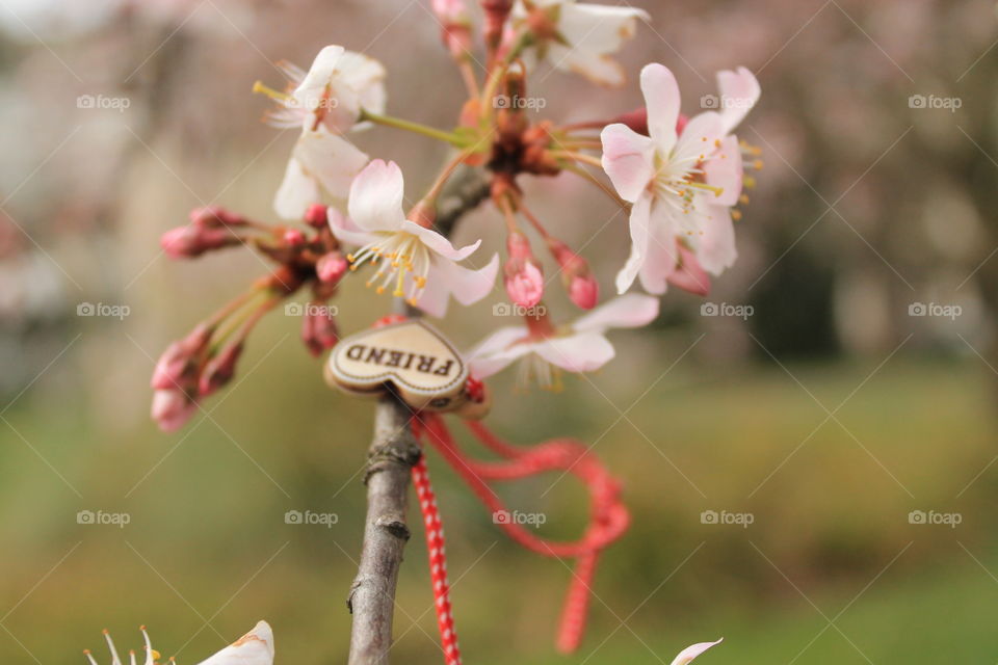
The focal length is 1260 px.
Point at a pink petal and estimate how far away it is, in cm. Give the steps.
Pixel: (636, 242)
Endpoints: (623, 292), (647, 193)
Span in pixels = sqrt((647 - 623)**2 + (292 - 193)**2) = 102 px
True span ~ 1.5 cm
Distance from the camera = focal length * true span / span in pixels = 1260 * 1.5 / 102 = 18.5 cm
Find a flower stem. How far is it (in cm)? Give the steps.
Pixel: (412, 128)
Endpoints: (361, 113), (465, 141)
Span in pixels = sqrt((465 - 361)**2 + (141 - 113)**2) = 108 px
True span ~ 1.7 cm
Distance from the camera = focal length * true span / span in pixels = 1260 * 1.7 / 108 = 19.8 cm
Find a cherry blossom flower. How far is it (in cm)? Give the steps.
Pixel: (673, 185)
Endpoints: (664, 67), (664, 289)
Span in pixels = 289 - 67 = 222 px
True span ~ 3.4 cm
Distance from the camera = focal length * true span / span in pixels = 1260 * 3.4 / 222 = 19.3 cm
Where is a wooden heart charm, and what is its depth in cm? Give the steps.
Pixel: (402, 367)
Endpoints: (330, 354), (481, 400)
Span in pixels = sqrt((481 - 330)**2 + (400 - 354)**2) = 158 px
True span ~ 2.4 cm
Distance from the camera = focal length * true span / span in pixels = 1260 * 2.4 / 158 = 19.1 cm
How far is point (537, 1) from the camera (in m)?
0.205
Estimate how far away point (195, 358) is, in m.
0.208
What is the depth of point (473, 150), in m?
0.191
